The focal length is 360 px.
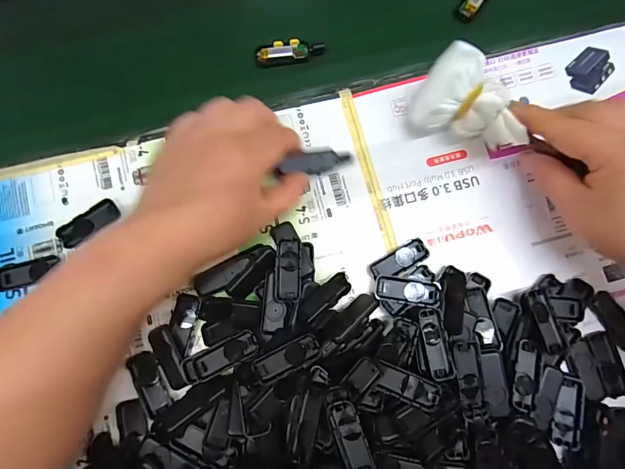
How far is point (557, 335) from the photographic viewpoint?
257 millimetres

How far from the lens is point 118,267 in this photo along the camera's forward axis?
0.193 m

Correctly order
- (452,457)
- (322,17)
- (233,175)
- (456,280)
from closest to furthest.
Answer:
(233,175)
(452,457)
(456,280)
(322,17)

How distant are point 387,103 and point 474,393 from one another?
0.227m

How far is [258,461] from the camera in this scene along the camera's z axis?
234 mm

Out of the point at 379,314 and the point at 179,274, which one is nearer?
the point at 179,274

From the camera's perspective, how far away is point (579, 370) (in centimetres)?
26.3

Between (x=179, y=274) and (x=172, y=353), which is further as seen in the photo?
(x=172, y=353)

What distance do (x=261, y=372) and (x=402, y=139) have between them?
20.7 centimetres

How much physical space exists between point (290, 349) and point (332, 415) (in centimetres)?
4.9

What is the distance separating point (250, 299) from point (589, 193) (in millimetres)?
239

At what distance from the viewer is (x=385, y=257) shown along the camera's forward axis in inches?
10.90

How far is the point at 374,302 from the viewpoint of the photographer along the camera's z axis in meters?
0.260

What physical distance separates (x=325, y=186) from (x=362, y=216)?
0.124 ft

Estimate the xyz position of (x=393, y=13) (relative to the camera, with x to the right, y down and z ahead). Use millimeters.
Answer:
(126, -346, 566)

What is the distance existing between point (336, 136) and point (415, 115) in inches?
2.49

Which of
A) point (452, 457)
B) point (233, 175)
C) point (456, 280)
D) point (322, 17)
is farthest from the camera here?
point (322, 17)

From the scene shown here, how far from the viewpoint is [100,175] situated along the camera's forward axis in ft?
0.925

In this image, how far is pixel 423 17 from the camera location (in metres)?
0.550

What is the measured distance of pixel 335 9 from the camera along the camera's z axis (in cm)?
58.3

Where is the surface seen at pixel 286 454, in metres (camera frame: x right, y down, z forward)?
(-0.017, 0.142, 0.234)

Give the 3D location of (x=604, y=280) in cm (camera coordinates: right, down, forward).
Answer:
(22.5, 3.5, 27.9)

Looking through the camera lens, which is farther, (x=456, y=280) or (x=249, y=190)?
(x=456, y=280)
